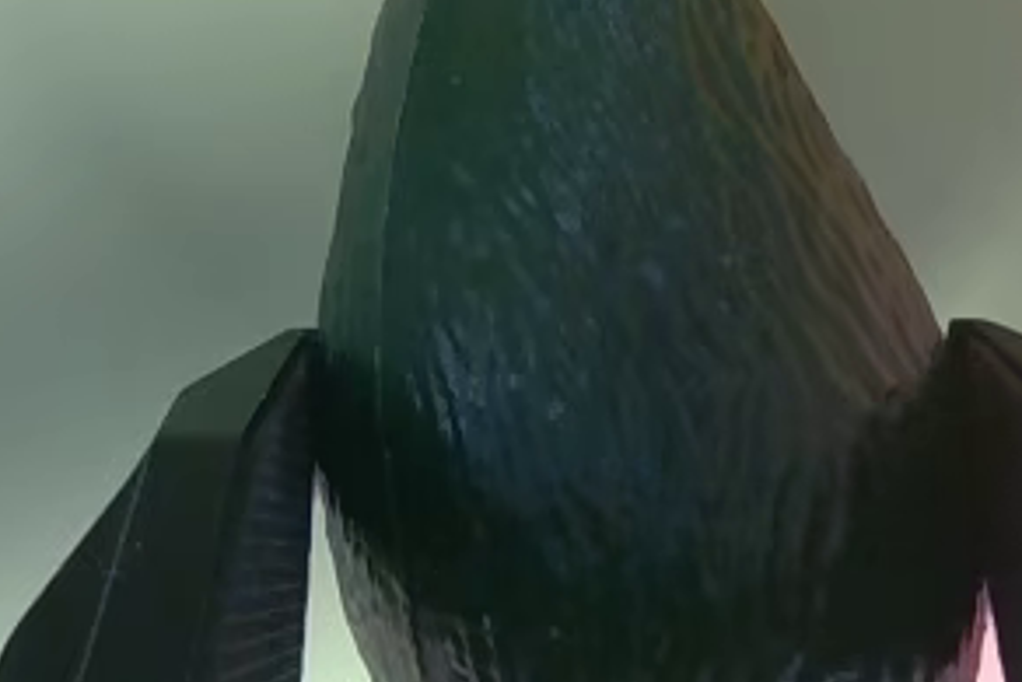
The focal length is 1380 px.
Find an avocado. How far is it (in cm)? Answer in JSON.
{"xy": [663, 613], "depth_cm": 11.3}
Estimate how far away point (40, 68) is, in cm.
15.9
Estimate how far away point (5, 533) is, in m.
0.174
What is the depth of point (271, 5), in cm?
16.3
